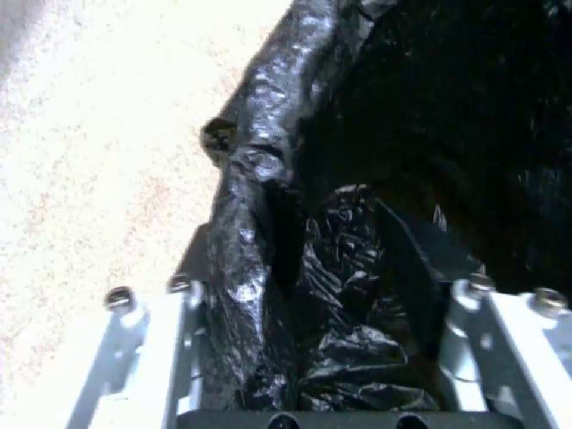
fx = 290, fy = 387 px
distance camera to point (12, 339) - 30.0 cm
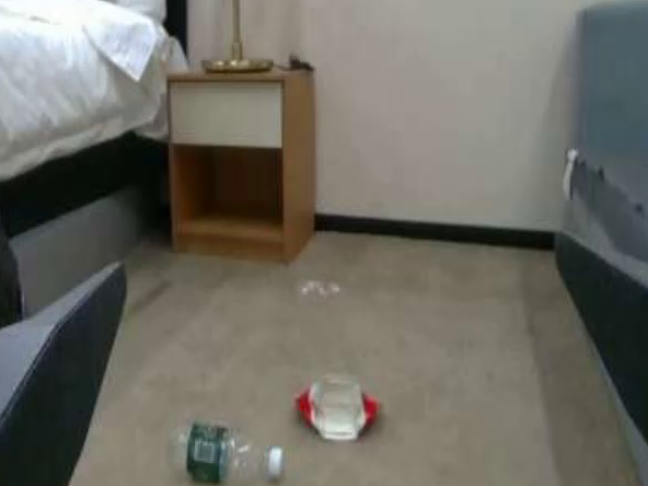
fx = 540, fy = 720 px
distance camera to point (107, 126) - 139.9 cm
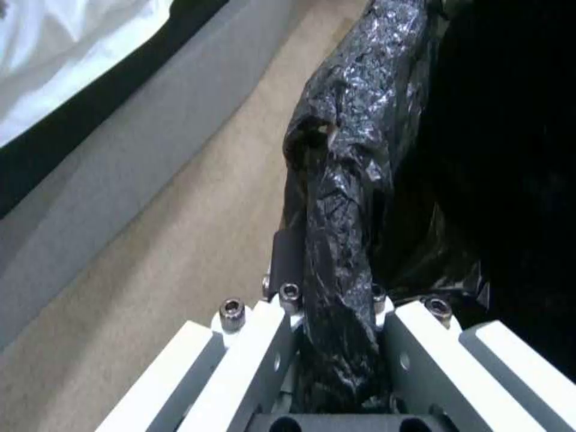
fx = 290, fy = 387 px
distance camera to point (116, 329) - 47.2 cm
